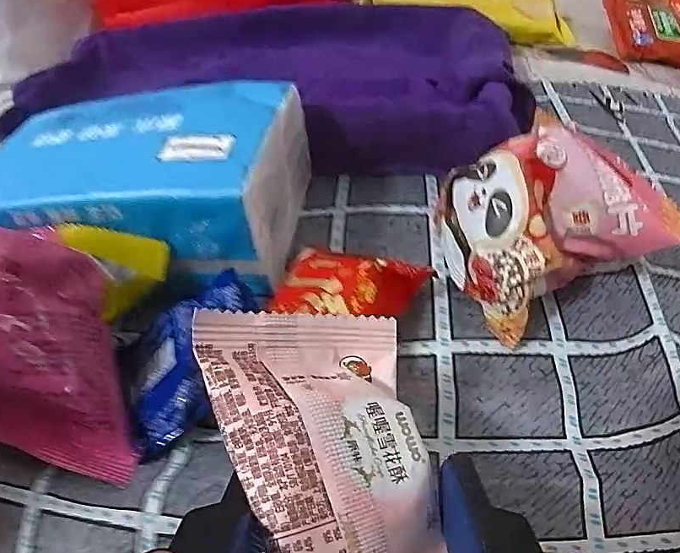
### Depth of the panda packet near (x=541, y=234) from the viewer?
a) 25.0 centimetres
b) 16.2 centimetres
b) 16.2 centimetres

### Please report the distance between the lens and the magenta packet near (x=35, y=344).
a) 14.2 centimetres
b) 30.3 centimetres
a) 14.2 centimetres

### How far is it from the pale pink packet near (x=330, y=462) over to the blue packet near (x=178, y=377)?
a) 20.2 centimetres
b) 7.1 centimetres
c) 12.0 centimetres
b) 7.1 centimetres

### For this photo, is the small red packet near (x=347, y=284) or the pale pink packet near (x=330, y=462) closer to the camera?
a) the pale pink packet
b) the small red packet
a) the pale pink packet

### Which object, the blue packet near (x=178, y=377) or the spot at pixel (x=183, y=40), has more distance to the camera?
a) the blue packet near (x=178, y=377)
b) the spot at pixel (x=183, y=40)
b) the spot at pixel (x=183, y=40)

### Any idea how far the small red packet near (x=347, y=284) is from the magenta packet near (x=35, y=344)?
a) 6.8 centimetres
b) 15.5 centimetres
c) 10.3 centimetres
c) 10.3 centimetres

